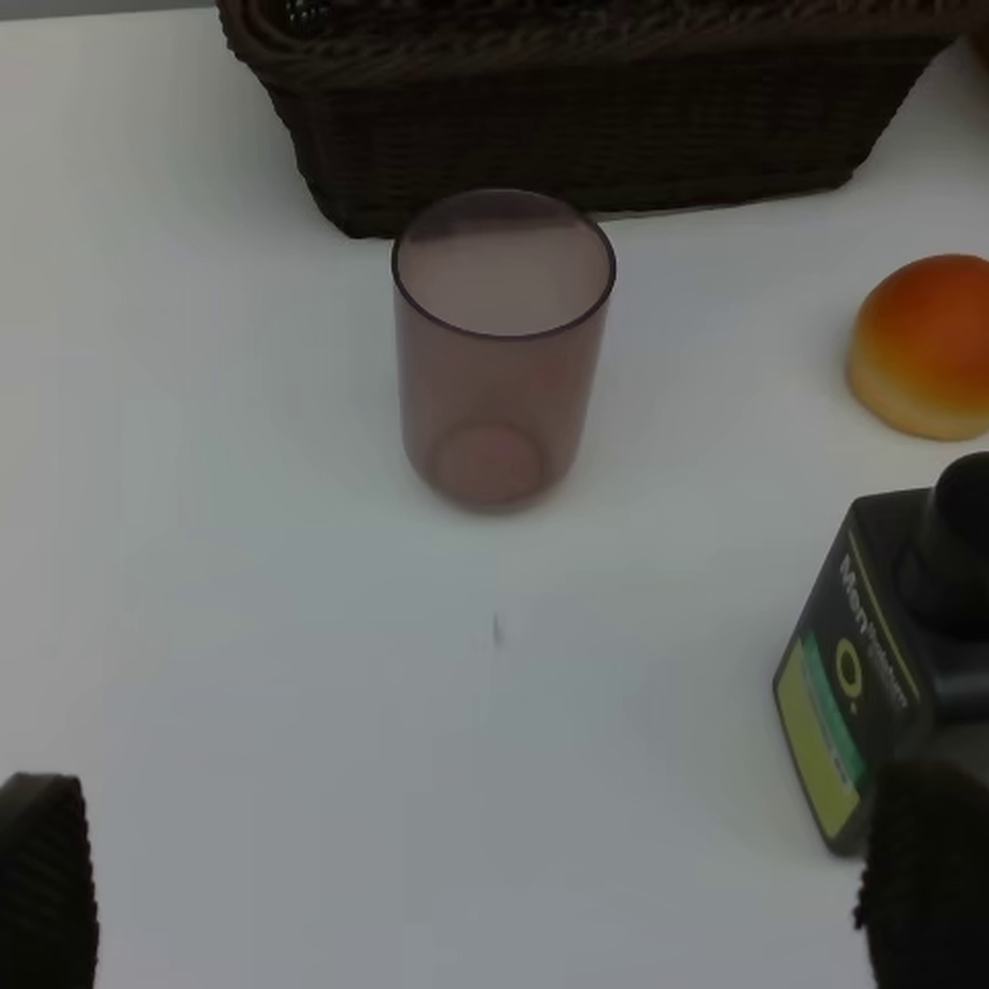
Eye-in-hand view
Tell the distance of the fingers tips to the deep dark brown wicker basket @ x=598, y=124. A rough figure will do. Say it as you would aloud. Four hundred millimetres
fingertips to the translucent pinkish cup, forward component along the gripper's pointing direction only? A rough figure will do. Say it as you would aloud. Two hundred forty millimetres
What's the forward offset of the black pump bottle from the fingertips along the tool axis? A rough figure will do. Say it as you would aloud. One hundred forty-two millimetres
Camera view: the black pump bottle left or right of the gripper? Right
